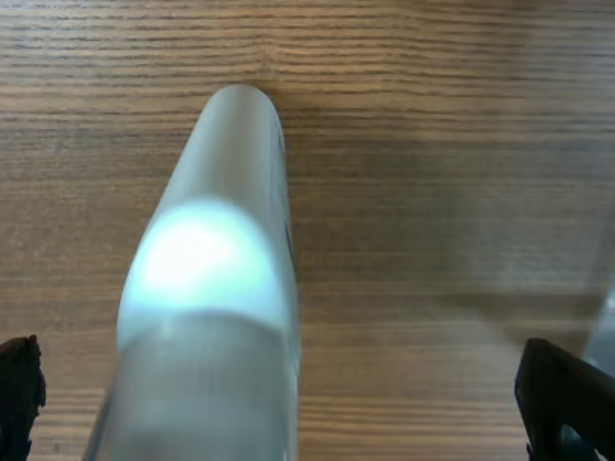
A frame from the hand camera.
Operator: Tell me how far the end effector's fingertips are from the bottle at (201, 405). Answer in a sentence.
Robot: The gap between the jaw tips and the bottle is about 3.2 centimetres.
